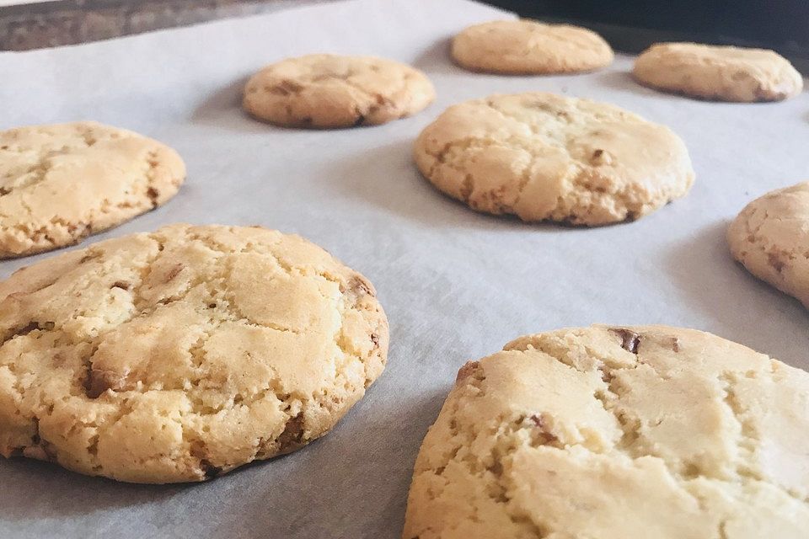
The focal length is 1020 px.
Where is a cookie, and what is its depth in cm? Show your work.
Pixel: (553, 158)
Opposite edges: (416, 146), (692, 171)
Apparent size = √((692 − 416)² + (171 − 146)²) = 277 px
Actual size ≈ 7.8 cm
Depth = focal length × actual size ÷ apparent size = 1020 × 7.8 ÷ 277 = 28.7 cm
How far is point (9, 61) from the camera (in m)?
0.305
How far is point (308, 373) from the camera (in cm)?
21.3
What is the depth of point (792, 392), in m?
0.204
